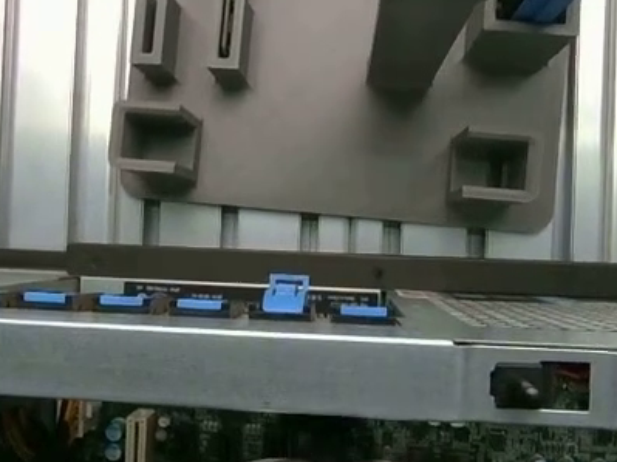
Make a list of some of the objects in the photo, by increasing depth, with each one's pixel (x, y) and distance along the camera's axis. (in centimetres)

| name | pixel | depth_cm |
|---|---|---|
| blue plastic clip | [357, 311] | 15.2 |
| blue plastic clip | [198, 305] | 15.4 |
| blue plastic clip | [105, 300] | 15.6 |
| blue plastic clip | [40, 297] | 15.8 |
| blue plastic clip | [286, 294] | 16.4 |

